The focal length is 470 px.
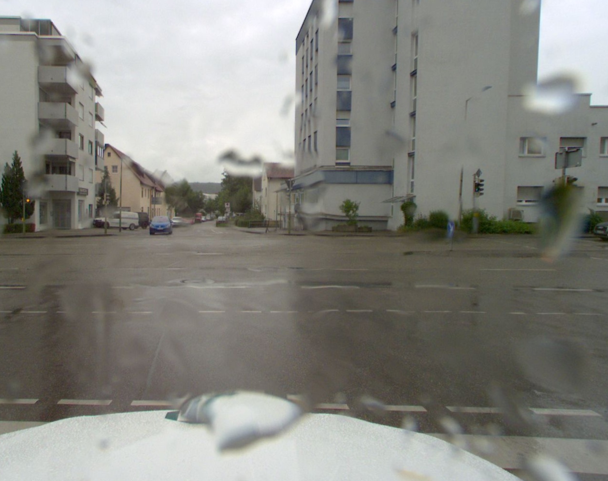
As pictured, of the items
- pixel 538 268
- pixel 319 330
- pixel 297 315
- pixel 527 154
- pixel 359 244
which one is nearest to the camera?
pixel 319 330

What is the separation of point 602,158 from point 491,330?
3346 cm

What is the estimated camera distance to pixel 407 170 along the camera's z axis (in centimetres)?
3577

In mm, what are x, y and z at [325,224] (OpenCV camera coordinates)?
(1311, -1262, 38700)

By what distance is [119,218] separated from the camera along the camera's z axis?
44098mm

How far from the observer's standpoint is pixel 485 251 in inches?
835

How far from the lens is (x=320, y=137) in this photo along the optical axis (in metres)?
38.9

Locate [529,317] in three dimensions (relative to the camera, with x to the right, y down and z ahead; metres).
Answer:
(3.81, 1.33, 9.45)

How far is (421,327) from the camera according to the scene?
7.92m

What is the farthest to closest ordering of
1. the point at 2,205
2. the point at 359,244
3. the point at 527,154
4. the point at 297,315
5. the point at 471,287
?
the point at 527,154 > the point at 2,205 > the point at 359,244 > the point at 471,287 > the point at 297,315

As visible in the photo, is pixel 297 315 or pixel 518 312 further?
pixel 518 312

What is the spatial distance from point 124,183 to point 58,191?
26465mm

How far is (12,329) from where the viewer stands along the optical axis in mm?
6661

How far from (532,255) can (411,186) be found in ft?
49.9

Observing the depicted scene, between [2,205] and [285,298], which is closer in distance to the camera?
[285,298]

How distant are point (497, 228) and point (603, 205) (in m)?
9.32

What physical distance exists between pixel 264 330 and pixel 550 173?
33.5 meters

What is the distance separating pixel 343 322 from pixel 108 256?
13.4m

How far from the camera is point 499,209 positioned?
115ft

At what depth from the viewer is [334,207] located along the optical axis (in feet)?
127

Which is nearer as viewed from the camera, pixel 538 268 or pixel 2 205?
pixel 538 268

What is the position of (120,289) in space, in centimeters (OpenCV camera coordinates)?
(-475, 126, 1138)

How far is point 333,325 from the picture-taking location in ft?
26.1
